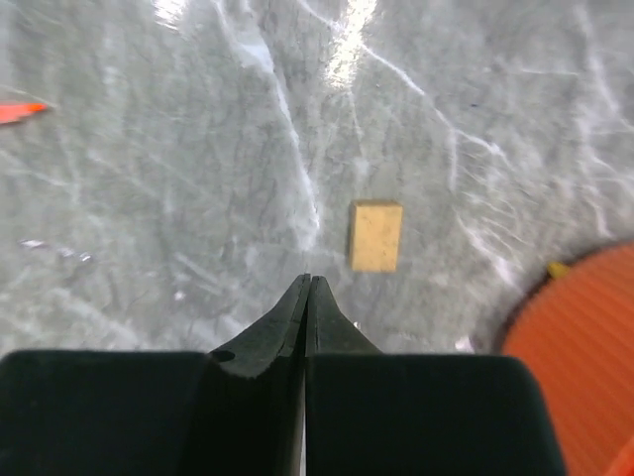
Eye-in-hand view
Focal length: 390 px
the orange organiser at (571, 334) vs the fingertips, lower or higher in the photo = lower
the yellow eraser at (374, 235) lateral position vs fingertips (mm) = right: 29
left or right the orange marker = left
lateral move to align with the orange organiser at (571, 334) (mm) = right: 111
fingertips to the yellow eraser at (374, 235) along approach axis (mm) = 35
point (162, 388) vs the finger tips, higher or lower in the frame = lower
